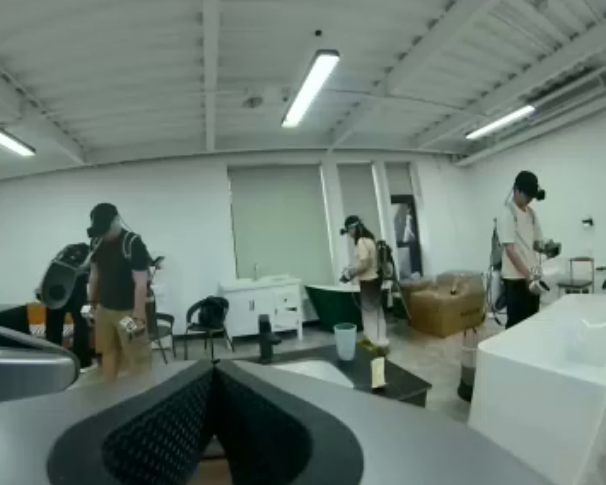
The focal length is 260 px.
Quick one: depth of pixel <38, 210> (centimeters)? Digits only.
251.5

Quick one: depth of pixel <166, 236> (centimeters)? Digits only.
326.2

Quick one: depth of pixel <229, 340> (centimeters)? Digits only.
308.8

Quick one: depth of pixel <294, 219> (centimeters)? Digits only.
415.9

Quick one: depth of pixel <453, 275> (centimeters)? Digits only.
335.9

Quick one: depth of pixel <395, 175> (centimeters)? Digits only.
504.0

